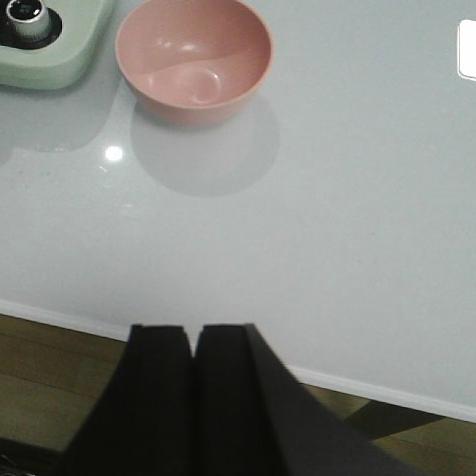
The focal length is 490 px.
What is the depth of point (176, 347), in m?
0.099
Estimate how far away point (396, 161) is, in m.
0.443
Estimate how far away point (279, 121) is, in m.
0.458
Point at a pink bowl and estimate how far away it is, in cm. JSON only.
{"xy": [194, 57], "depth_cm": 46.0}
